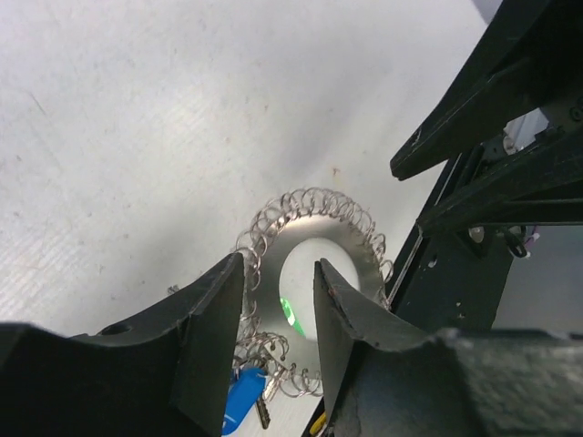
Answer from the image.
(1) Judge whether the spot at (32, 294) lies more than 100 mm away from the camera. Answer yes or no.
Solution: yes
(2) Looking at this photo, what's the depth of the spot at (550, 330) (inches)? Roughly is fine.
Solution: roughly 19 in
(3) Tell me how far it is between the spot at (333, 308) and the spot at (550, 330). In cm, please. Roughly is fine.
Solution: roughly 54 cm
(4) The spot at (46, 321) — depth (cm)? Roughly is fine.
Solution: roughly 20 cm
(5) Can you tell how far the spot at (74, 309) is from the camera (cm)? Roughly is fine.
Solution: roughly 21 cm
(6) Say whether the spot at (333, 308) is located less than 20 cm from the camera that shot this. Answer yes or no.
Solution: yes
